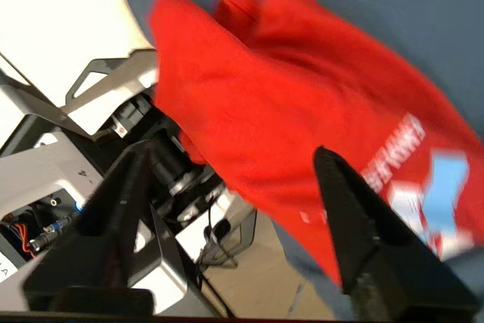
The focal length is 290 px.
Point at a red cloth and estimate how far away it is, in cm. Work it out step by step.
Location: (281, 84)
Edges: (252, 203), (385, 48)
Size in the image = √((385 - 252)² + (203 - 48)²) = 204 px
Real size ≈ 16.1 cm
Depth = focal length · real size / size in the image = 290 · 16.1 / 204 = 22.9 cm
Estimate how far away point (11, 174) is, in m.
0.311
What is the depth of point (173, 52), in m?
0.265
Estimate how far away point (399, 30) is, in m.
0.209
